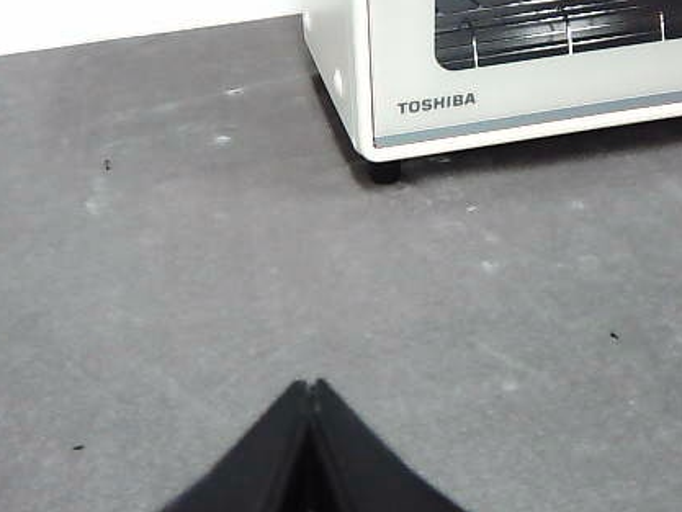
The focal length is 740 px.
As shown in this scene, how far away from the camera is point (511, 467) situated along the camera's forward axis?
0.260 meters

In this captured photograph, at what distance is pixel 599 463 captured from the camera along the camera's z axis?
25.9cm

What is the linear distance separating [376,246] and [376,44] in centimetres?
10.0

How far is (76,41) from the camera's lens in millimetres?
680

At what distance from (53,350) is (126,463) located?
0.081 m

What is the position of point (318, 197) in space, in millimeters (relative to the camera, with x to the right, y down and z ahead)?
(-13, -34, 423)

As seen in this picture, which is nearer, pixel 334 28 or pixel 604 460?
pixel 604 460

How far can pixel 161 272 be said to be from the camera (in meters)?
0.370

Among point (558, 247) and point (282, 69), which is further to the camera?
point (282, 69)

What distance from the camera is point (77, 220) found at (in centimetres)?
41.9

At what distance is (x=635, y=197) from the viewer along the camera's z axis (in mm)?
400

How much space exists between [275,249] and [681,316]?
18.9 cm

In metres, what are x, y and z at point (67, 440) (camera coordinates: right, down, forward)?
(-0.105, 0.071, 0.282)

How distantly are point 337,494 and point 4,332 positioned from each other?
0.291 m

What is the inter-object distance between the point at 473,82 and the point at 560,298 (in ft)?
0.410

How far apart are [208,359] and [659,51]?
0.282m

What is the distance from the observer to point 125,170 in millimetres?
464

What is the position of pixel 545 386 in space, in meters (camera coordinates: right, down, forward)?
(0.078, 0.050, 0.290)

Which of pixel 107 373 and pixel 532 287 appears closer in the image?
pixel 107 373

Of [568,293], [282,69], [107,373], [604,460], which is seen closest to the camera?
[604,460]

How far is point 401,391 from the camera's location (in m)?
0.292

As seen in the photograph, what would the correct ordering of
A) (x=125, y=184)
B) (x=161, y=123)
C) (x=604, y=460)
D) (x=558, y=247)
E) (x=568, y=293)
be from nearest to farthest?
(x=604, y=460), (x=568, y=293), (x=558, y=247), (x=125, y=184), (x=161, y=123)

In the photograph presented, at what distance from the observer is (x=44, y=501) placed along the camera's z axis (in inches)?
10.18
